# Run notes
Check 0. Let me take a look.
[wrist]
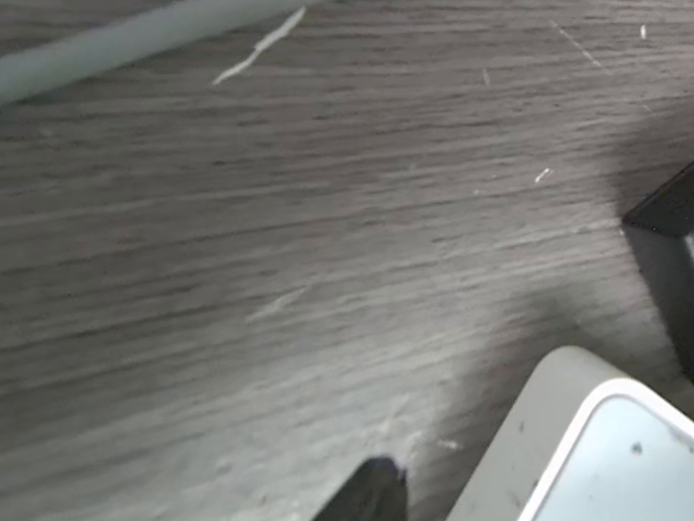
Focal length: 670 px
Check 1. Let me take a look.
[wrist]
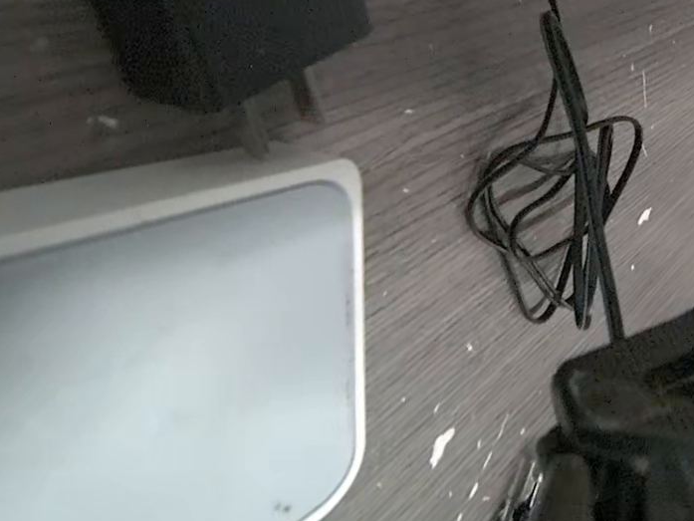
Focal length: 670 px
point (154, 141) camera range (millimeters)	141
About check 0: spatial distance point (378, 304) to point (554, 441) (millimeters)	43
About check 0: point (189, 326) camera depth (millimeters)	141
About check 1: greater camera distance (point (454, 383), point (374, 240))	point (454, 383)
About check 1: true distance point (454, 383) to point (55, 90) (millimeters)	134
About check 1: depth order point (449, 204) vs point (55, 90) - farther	point (449, 204)
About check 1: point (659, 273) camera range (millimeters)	312
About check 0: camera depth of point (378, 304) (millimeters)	147
